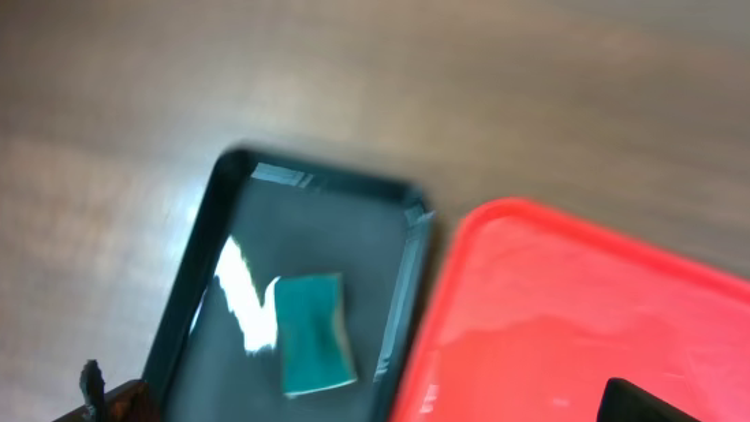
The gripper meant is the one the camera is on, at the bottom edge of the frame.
**Question:** left shift needed to align gripper with the tray at <316, 219>? (Y/N)
**Answer:** Y

**Question:** Relative to my gripper, is the green-backed foam sponge at <316, 348> on the left or the right?
**Answer:** From what I can see, left.

**Question:** What is the projected distance from the fingertips to the green-backed foam sponge at <316, 348> along the approach direction? Report lengths in m.
**Answer:** Roughly 0.206 m.

